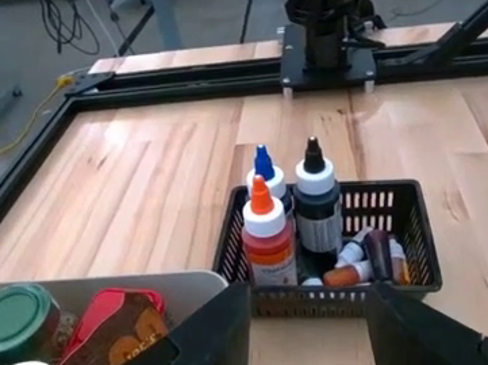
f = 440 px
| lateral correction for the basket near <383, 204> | right: 0.080 metres |
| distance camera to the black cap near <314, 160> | 0.295 metres |
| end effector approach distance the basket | 0.246 metres |
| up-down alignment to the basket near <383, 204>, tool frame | down: 0.047 metres |
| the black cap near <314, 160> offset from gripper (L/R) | right: 0.018 metres |
